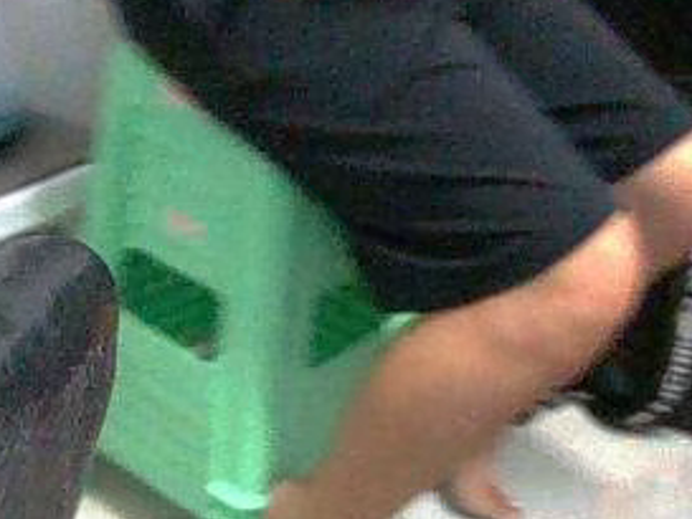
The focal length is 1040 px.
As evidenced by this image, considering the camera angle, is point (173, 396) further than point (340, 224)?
Yes

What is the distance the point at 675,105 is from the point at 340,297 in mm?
352

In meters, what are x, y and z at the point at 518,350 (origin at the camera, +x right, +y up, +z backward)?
(0.129, -0.068, -0.771)

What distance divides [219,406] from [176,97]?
0.294 metres

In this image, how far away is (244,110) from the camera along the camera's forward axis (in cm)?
81.9

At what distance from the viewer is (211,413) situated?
1.001 metres

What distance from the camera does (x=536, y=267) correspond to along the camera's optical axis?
29.44 inches

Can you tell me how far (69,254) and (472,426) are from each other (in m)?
0.732

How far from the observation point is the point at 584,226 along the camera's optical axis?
74.2 centimetres

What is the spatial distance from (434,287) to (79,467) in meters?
0.695

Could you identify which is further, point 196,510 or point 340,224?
point 196,510

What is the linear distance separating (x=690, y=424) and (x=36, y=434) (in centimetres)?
131.3

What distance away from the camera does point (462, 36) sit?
79.8 cm

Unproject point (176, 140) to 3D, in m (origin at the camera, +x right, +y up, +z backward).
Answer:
(-0.155, 0.110, -0.949)

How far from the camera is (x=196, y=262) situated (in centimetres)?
97.5

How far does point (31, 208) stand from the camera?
1.037 m

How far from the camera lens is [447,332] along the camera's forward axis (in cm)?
79.4

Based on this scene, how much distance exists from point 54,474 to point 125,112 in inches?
36.23

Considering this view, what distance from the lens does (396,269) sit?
31.60 inches

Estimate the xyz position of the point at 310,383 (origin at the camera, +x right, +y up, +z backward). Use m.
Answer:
(-0.034, -0.120, -1.007)
